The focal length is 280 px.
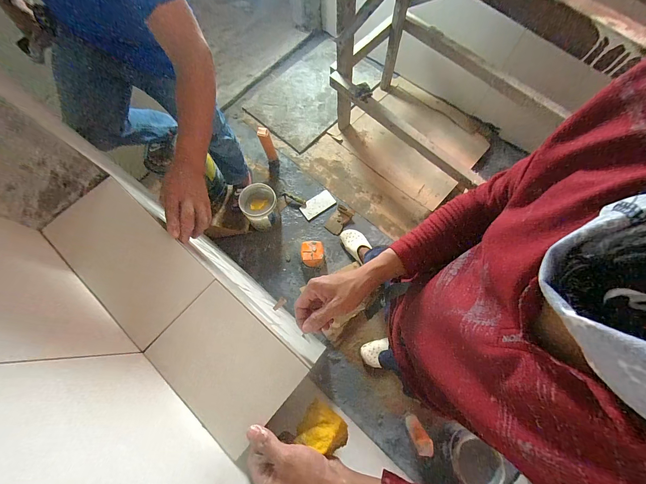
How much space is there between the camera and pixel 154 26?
1.734 feet

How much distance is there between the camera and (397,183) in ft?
5.059

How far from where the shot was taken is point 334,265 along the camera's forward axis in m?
1.399

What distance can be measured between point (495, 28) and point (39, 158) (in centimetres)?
157.3

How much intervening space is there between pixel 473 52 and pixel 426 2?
348mm

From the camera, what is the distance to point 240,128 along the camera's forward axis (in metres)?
1.796

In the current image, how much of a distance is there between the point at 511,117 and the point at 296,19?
161.3 cm

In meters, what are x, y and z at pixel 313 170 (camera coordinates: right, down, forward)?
(-0.055, -0.424, 1.629)

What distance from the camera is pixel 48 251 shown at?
1.464 ft

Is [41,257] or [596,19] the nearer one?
[41,257]

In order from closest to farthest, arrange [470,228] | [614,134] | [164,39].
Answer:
[614,134]
[470,228]
[164,39]

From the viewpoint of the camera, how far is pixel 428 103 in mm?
1689

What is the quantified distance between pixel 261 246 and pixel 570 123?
134.9 cm

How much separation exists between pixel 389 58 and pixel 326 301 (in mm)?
1807

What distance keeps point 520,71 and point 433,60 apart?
47.3cm

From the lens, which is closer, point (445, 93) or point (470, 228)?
point (470, 228)

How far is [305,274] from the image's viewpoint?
139.2 centimetres

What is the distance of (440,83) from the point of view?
63.28 inches

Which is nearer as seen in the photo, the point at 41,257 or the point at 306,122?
the point at 41,257

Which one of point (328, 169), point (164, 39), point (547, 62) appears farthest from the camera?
point (328, 169)

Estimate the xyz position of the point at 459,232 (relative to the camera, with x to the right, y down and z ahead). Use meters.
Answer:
(0.206, -0.014, 0.417)

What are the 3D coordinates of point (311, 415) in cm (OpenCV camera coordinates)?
(-1.7, 24.7, 39.3)

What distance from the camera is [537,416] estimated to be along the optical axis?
19.9 cm
